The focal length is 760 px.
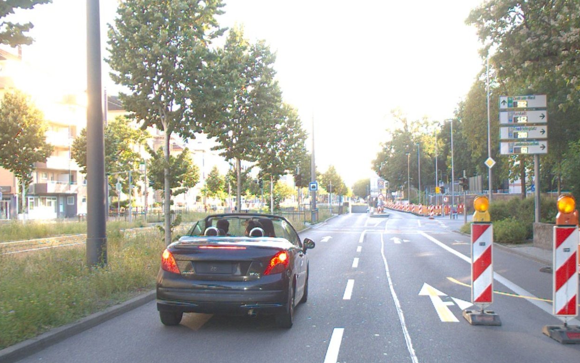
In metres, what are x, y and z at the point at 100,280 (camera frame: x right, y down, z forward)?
(-2.97, 1.47, 12.01)

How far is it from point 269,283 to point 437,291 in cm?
534

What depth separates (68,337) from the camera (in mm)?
8571

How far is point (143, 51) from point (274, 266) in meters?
11.7

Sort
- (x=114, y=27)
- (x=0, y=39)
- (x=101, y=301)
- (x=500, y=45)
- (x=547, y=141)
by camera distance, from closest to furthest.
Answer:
1. (x=0, y=39)
2. (x=101, y=301)
3. (x=114, y=27)
4. (x=500, y=45)
5. (x=547, y=141)

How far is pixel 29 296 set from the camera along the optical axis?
8.82 meters

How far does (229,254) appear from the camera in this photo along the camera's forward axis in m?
8.82

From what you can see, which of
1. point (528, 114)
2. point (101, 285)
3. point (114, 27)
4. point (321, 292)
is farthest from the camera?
point (528, 114)

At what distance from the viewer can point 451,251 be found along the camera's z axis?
23931 mm

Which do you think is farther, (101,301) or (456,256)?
(456,256)

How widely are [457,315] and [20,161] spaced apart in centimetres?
3254

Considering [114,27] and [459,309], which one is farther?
[114,27]

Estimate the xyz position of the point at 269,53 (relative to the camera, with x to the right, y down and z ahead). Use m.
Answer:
(-0.77, -4.60, 28.80)

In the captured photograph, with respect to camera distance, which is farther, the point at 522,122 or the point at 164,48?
the point at 522,122

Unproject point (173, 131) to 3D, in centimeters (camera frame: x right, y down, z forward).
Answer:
(-277, -114, 1823)

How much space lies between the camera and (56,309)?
360 inches

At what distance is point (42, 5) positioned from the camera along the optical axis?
8.47 meters

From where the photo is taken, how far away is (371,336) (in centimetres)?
878

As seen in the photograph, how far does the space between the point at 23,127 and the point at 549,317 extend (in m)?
33.5

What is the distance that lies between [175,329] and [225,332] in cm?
68

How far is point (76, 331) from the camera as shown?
28.8ft

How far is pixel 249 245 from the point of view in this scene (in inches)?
349

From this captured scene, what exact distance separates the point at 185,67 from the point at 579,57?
43.1 feet
